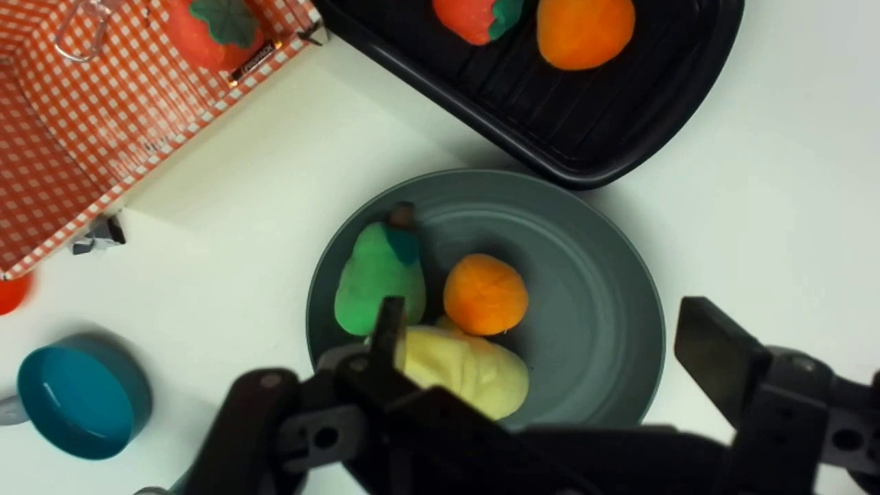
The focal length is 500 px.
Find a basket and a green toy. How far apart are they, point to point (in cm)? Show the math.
Basket: pixel (99, 115), depth: about 36.7 cm
Green toy: pixel (383, 273), depth: about 31.9 cm
Gap across the image: about 24.0 cm
Depth gap = 36.7 - 31.9 = 4.8 cm
Straight-line distance = sqrt(gap across the image^2 + depth gap^2) = sqrt(24.0^2 + 4.8^2) = 24.5 cm
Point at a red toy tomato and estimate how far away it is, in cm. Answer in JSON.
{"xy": [215, 35], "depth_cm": 29.7}
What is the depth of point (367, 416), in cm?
10.4
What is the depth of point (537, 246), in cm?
34.9
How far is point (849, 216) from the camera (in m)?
0.322
